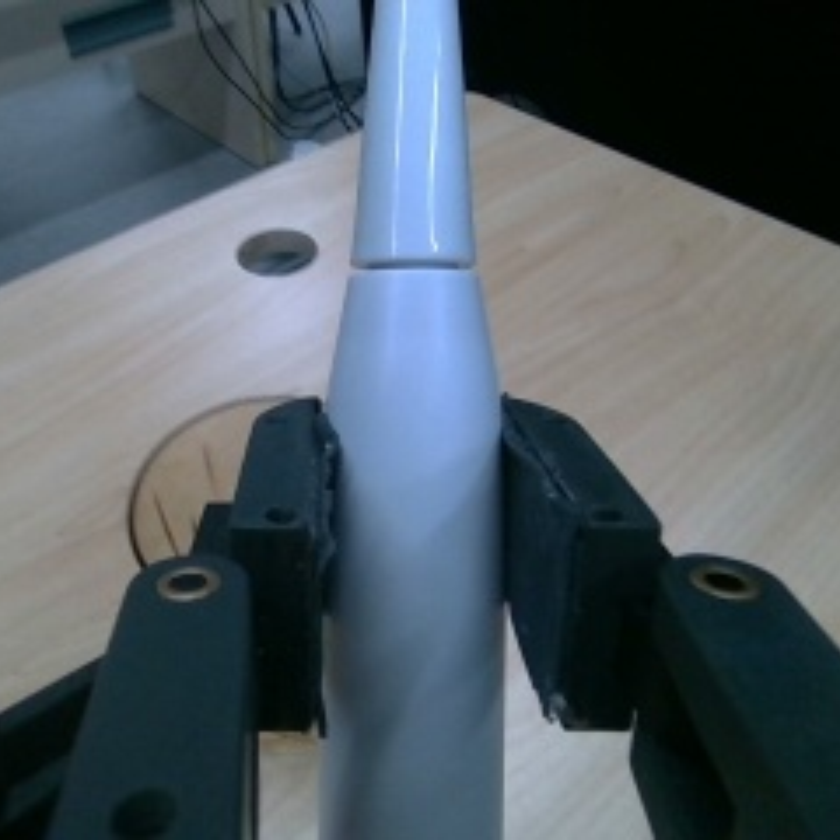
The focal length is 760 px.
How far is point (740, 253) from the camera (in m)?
0.44
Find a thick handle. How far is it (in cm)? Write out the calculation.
Location: (411, 526)
Endpoints: (330, 420), (498, 420)
Span in the image = 498 - 330 = 168 px
True span ~ 2.1 cm
Distance = focal length * true span / span in the image = 760 * 2.1 / 168 = 9.5 cm
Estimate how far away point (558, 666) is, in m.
0.08
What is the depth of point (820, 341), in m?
0.39
